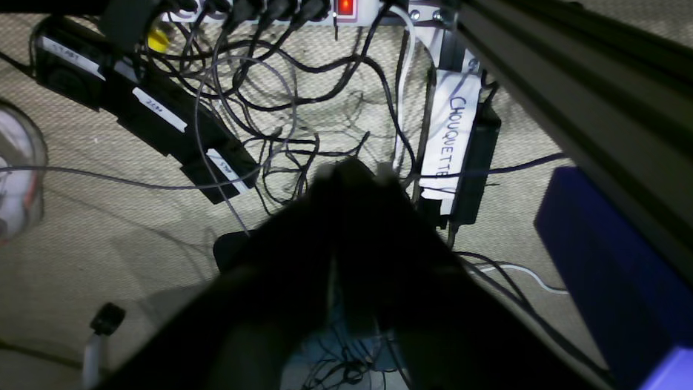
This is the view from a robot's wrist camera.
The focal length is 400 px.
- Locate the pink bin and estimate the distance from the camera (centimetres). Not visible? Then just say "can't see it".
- can't see it
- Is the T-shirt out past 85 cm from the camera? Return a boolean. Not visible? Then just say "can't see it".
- can't see it
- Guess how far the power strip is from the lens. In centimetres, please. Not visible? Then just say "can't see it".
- 50.8 cm.
